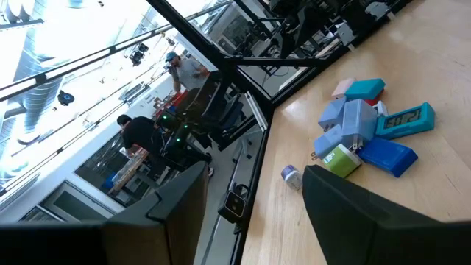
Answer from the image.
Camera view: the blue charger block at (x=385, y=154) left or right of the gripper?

From what I can see, right.

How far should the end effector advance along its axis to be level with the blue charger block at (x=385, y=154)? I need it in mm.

170 mm along the approach axis.

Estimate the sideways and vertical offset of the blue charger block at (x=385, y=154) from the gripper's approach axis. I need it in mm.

It's 176 mm to the right and 75 mm down in the gripper's frame.

